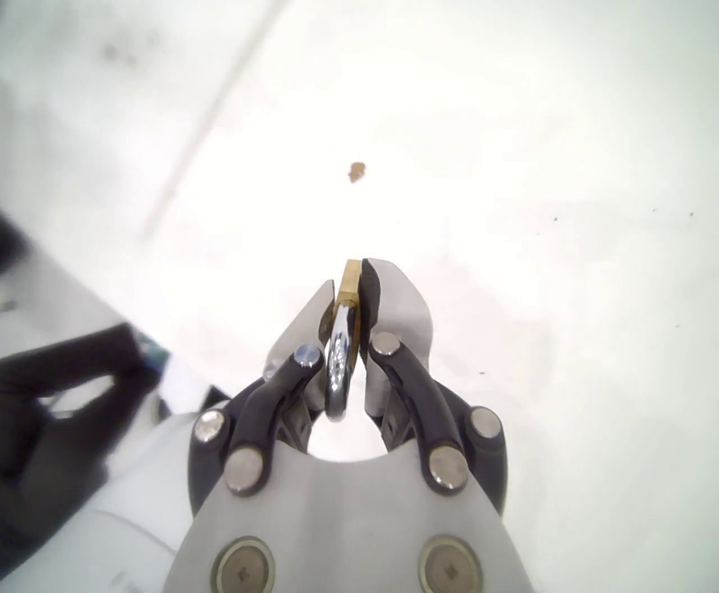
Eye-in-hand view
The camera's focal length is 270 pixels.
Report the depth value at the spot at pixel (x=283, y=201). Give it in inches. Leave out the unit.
7.9

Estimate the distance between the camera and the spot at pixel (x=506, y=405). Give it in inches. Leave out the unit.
8.0

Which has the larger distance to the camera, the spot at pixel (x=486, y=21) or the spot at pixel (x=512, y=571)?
spot at pixel (x=486, y=21)

